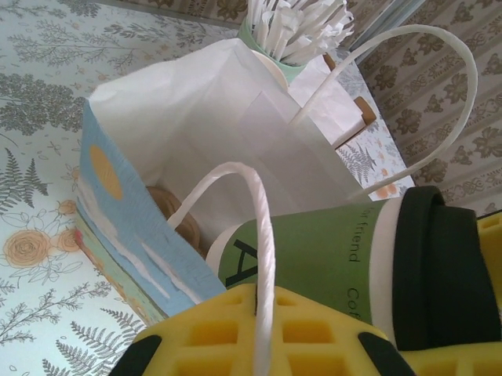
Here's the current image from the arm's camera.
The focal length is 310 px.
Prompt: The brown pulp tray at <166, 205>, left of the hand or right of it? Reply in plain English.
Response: To grasp the brown pulp tray at <166, 205>, the jaws have to slide left.

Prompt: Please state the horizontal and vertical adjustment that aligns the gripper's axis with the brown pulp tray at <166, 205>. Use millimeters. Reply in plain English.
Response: The sideways and vertical offset from the gripper's axis to the brown pulp tray at <166, 205> is 107 mm to the left and 106 mm down.

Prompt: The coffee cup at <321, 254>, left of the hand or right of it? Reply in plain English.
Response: To grasp the coffee cup at <321, 254>, the jaws have to slide right.

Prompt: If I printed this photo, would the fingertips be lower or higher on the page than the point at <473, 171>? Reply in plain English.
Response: The fingertips are lower in the photo.

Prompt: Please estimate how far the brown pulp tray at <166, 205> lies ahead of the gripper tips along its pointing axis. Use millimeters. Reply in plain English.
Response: The axial distance from the jaws to the brown pulp tray at <166, 205> is 250 mm.

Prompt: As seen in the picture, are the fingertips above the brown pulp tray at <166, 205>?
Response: No.

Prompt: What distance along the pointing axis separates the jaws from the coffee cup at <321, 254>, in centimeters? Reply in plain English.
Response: The forward offset of the coffee cup at <321, 254> from the gripper's fingertips along the tool axis is 2.5 cm.

